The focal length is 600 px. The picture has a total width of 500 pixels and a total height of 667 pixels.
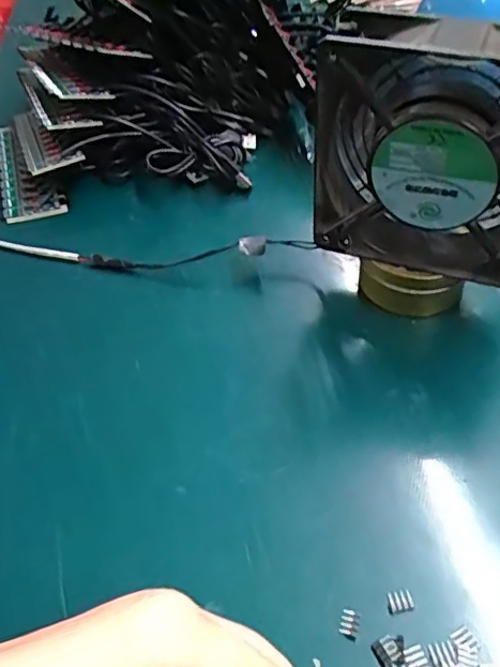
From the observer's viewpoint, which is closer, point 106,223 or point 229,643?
point 229,643

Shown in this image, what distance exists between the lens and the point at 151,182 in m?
0.449

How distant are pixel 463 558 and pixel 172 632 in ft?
0.458

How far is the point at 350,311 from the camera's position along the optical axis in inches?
14.55

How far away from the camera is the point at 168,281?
0.389 meters

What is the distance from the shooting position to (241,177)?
1.453 ft

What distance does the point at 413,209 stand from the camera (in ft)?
1.007

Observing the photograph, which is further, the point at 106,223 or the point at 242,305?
the point at 106,223

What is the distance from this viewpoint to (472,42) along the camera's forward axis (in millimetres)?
255

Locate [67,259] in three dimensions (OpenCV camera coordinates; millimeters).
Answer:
(-121, -49, 401)

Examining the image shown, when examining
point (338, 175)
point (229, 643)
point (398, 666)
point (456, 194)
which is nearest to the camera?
point (229, 643)

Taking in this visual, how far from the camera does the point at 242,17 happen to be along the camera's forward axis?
495 millimetres

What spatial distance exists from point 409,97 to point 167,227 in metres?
0.223

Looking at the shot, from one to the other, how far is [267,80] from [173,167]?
5.92 inches

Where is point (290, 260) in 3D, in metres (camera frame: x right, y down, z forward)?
(0.026, -0.047, 0.382)

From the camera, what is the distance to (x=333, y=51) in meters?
0.264

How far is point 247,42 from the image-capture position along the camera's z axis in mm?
524

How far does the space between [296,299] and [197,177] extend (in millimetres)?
142

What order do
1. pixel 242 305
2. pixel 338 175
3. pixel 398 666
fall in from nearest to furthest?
pixel 398 666 → pixel 338 175 → pixel 242 305

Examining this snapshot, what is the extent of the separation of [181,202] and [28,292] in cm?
13.7

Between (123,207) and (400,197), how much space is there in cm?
22.9

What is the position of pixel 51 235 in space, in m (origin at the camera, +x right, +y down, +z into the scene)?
(-0.144, -0.072, 0.440)
